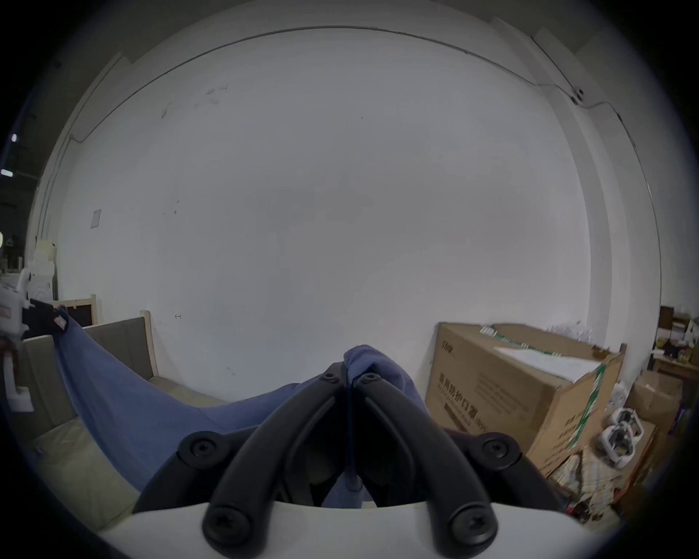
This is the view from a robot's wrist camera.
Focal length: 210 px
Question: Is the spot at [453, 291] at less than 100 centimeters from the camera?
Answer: yes

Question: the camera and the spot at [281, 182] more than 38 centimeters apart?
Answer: yes

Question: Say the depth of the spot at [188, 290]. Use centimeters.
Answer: The spot at [188, 290] sits about 82.3 centimeters away.

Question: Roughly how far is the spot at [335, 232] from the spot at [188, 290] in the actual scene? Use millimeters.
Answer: 781 millimeters

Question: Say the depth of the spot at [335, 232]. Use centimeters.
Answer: Estimated at 81.8 centimeters.

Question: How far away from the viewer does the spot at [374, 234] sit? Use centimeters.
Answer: Estimated at 81.8 centimeters.

